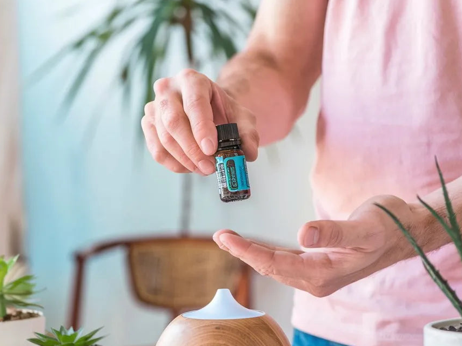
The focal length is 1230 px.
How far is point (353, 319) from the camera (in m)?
1.32
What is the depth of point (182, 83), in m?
1.19
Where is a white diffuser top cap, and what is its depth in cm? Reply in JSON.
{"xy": [222, 309], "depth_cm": 108.4}
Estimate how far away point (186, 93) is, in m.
1.17
